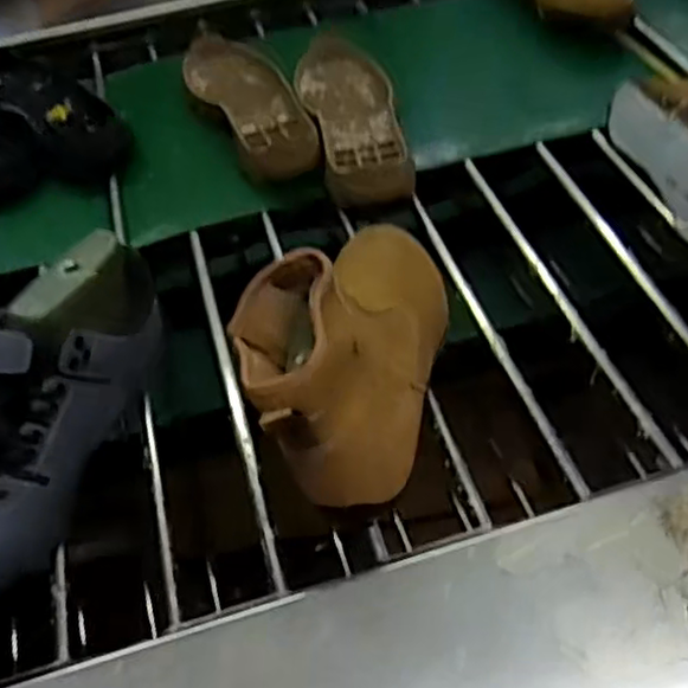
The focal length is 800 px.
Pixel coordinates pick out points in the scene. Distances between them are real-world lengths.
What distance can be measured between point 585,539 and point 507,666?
0.09m

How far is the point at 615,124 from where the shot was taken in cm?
78.5

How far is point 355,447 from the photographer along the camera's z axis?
19.49 inches

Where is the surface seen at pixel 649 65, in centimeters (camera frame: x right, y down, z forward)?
(33.0, -30.0, 87.3)

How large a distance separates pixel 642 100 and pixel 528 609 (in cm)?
50.2

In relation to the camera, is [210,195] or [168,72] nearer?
[210,195]

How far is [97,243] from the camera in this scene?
578 millimetres

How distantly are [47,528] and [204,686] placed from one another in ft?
0.56

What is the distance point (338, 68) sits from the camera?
911 mm

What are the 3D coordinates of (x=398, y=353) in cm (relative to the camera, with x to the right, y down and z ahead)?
(3.7, 0.6, 54.1)

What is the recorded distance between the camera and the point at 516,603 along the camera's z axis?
45.7 cm

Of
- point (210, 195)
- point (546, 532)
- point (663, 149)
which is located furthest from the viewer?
point (210, 195)

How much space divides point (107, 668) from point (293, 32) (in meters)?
0.83

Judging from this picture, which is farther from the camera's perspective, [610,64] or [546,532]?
[610,64]

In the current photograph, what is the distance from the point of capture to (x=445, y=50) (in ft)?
3.29

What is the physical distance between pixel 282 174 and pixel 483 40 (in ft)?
1.27

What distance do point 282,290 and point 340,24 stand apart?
2.135 ft

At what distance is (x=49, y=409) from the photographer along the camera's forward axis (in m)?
0.52

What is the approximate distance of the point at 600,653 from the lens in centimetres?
43.8

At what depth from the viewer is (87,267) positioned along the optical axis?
1.845 ft

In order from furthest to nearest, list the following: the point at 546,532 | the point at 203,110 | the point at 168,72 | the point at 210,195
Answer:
the point at 168,72
the point at 203,110
the point at 210,195
the point at 546,532

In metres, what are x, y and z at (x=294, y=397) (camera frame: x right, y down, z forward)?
(-0.028, 0.030, 0.458)

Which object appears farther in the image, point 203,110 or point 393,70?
point 393,70
